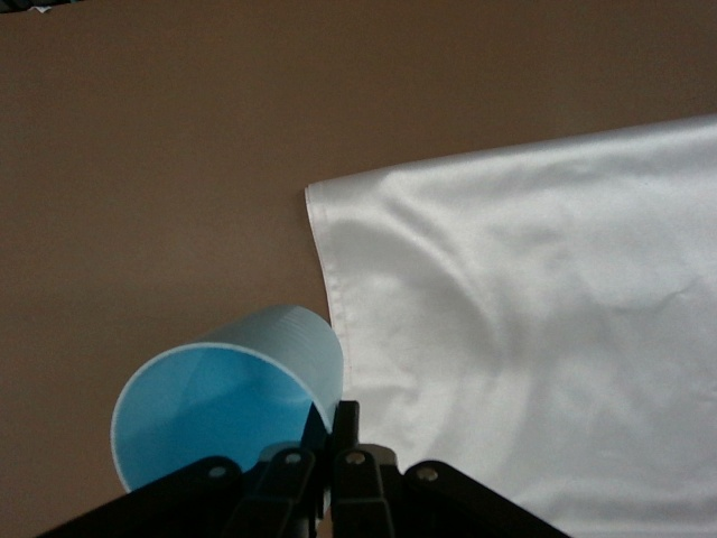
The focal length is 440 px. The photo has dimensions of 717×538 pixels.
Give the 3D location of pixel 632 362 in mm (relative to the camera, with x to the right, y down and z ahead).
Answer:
(220, 72, 350)

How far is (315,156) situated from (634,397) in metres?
0.331

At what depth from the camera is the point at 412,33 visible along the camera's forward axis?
0.358 m

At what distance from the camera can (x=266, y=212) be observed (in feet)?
1.243

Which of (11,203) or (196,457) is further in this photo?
(11,203)

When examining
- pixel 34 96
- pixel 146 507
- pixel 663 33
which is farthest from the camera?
pixel 34 96

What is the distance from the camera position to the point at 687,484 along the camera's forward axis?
347mm

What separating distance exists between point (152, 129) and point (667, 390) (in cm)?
49.0

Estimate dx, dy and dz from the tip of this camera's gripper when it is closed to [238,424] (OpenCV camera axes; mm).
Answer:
(-44, 3, 24)

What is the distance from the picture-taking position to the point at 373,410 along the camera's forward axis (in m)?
0.375

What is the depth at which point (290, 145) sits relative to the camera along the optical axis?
1.225ft

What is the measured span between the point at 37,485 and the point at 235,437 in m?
0.374

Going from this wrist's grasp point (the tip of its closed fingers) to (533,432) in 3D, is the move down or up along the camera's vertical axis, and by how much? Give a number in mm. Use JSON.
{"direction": "down", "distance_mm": 70}

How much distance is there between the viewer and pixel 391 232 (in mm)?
357

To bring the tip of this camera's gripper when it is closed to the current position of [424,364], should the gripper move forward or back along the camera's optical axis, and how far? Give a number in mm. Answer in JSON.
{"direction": "forward", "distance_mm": 204}

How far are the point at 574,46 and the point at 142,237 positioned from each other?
0.400 meters

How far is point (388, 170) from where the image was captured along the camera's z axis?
35.1 centimetres

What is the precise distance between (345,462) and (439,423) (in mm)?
272

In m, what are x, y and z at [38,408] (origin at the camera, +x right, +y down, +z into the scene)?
(-0.309, 0.129, 0.411)

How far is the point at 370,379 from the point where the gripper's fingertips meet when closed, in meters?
0.213

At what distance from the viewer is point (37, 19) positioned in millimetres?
392

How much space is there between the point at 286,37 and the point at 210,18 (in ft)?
0.233

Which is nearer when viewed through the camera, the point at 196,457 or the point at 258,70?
the point at 196,457

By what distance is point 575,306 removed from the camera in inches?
13.88

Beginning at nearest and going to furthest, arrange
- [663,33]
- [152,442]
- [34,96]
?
[152,442]
[663,33]
[34,96]

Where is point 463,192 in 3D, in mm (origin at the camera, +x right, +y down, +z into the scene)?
(82, -66, 352)

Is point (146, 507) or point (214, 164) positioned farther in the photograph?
point (214, 164)
